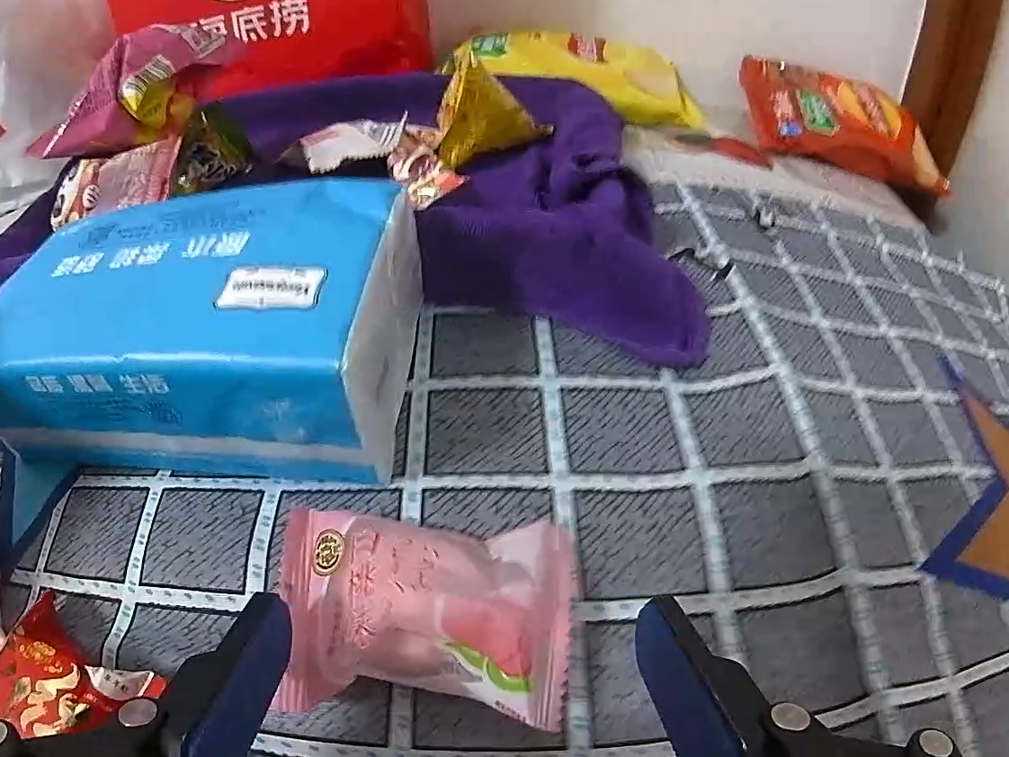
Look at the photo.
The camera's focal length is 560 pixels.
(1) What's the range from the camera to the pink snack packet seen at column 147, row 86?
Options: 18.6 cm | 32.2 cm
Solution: 18.6 cm
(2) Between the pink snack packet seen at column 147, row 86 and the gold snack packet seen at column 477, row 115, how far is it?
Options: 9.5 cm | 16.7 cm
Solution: 16.7 cm
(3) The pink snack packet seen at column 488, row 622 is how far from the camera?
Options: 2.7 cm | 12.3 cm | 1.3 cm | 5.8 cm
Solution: 12.3 cm
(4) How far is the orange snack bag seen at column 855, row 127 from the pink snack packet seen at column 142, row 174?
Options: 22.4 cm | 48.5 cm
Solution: 48.5 cm
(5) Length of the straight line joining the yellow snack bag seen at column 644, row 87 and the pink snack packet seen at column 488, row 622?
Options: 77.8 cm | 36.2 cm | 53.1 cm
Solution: 36.2 cm
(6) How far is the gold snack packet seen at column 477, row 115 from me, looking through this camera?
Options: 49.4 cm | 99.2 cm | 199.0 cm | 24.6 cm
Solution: 24.6 cm
